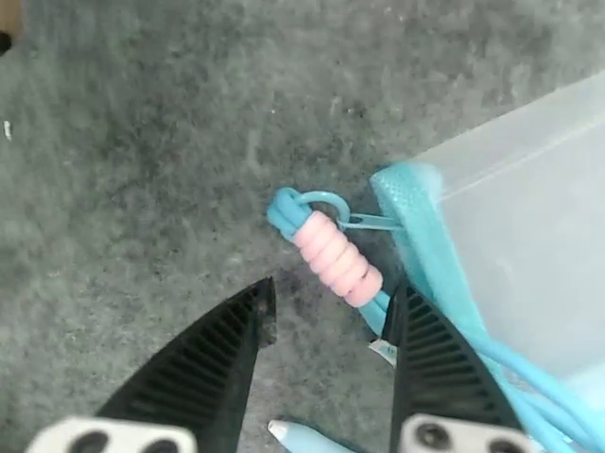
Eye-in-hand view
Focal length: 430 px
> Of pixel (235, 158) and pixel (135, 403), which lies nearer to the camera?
Pixel (135, 403)
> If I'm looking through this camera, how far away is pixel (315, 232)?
5.0 in
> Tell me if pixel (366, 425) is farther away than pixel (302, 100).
Yes
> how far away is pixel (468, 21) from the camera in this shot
5.1 in
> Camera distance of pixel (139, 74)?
4.9 in
